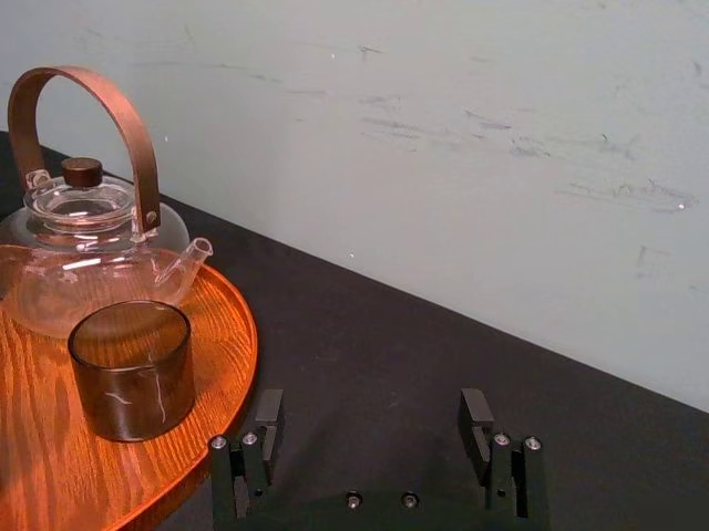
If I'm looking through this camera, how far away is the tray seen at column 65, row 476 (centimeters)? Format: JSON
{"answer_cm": 23.6}
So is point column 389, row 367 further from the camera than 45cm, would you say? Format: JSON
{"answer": false}
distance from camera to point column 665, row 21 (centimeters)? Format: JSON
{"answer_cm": 28.4}
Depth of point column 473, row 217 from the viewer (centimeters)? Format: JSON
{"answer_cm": 39.9}
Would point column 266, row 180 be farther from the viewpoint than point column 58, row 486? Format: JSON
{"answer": true}
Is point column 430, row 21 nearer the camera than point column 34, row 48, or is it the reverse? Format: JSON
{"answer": "point column 430, row 21"}
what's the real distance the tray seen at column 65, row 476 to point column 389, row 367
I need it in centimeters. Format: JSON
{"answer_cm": 22.3}
